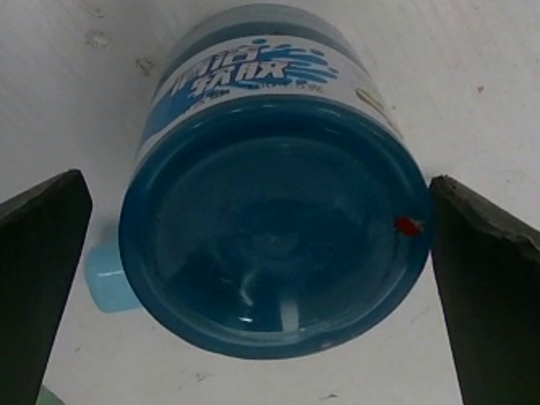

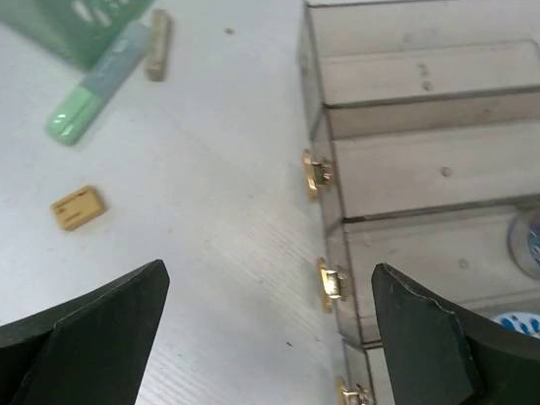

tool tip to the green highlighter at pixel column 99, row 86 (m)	0.245
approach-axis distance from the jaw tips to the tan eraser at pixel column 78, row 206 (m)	0.112
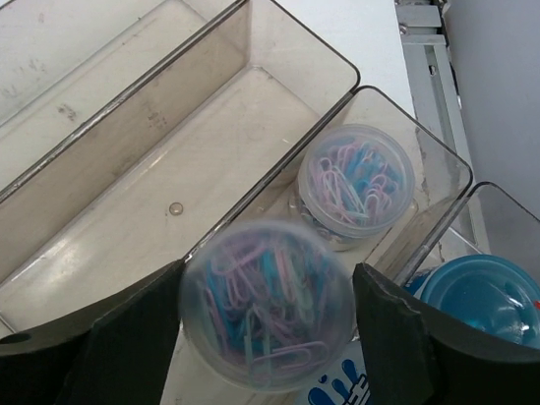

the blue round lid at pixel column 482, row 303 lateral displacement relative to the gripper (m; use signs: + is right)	+0.095
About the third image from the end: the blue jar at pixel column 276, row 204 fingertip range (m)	0.029
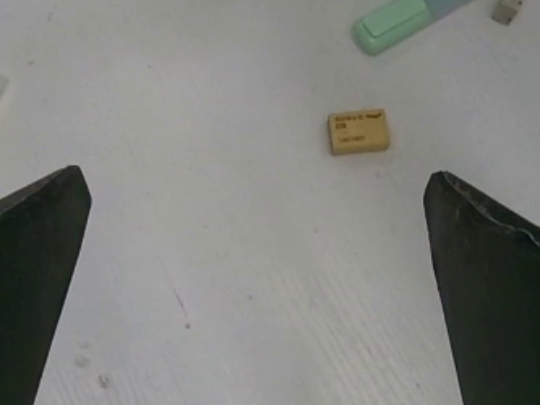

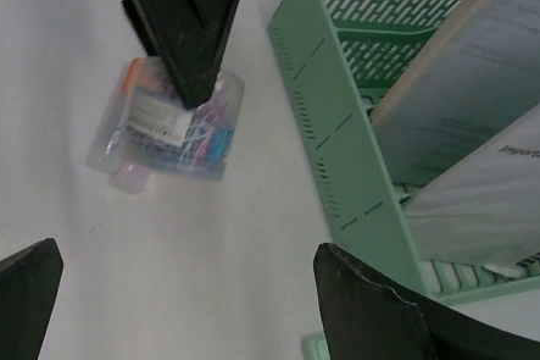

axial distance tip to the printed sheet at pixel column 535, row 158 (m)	0.142
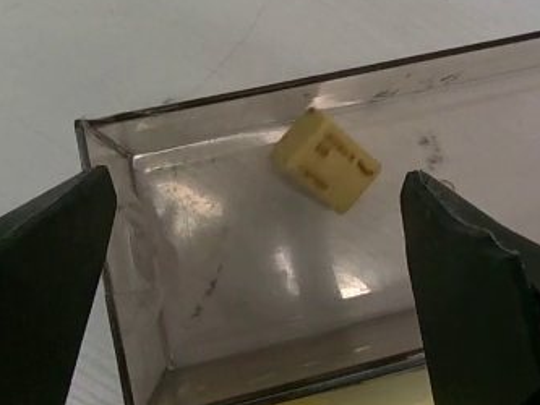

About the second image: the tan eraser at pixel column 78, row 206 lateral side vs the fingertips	left
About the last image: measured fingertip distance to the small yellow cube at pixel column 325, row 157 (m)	0.074
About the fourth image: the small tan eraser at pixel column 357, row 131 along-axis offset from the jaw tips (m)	0.137
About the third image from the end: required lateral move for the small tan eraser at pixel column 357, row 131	right
